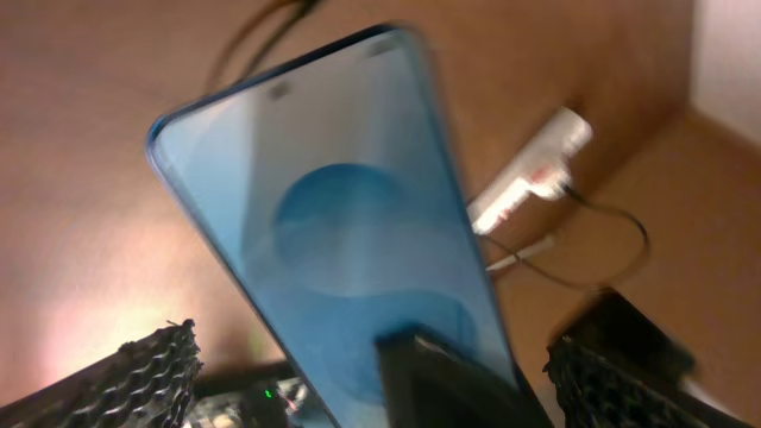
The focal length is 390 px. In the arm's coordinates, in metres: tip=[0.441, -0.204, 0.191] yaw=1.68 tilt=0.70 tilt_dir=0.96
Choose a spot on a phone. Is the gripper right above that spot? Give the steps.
Phone: at (302, 164)
Spot straight below the gripper: (313, 247)
Error right in the picture ≈ 0.004 m
Error up in the picture ≈ 0.023 m
Picture right, in the arm's axes = (cos(yaw), sin(yaw)) = (cos(1.68), sin(1.68)) = (-0.109, 0.994)
Picture up, in the arm's axes = (-sin(yaw), cos(yaw)) = (-0.994, -0.109)
Move = error right * picture right + error up * picture up = 0.004 * (-0.109, 0.994) + 0.023 * (-0.994, -0.109) = (-0.023, 0.001) m
Goal = tip + move = (0.441, -0.204) + (-0.023, 0.001) = (0.418, -0.203) m
Distance to move = sqrt((-0.023)^2 + 0.001^2) = 0.023 m
Lined up (within 0.02 m)? 0.023 >= 0.02, so no
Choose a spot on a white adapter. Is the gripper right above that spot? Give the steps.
White adapter: at (535, 174)
Spot straight below the gripper: (313, 247)
Error right in the picture ≈ 0.336 m
Error up in the picture ≈ -0.252 m (as if seen from straight overhead; perspective puts the point's pixel above the landing spot)
Picture right, in the arm's axes = (cos(yaw), sin(yaw)) = (cos(1.68), sin(1.68)) = (-0.109, 0.994)
Picture up, in the arm's axes = (-sin(yaw), cos(yaw)) = (-0.994, -0.109)
Move = error right * picture right + error up * picture up = 0.336 * (-0.109, 0.994) + (-0.252) * (-0.994, -0.109) = (0.214, 0.361) m
Goal = tip + move = (0.441, -0.204) + (0.214, 0.361) = (0.655, 0.157) m
Distance to move = sqrt(0.214^2 + 0.361^2) = 0.420 m
Lined up (within 0.02 m)? 0.420 >= 0.02, so no
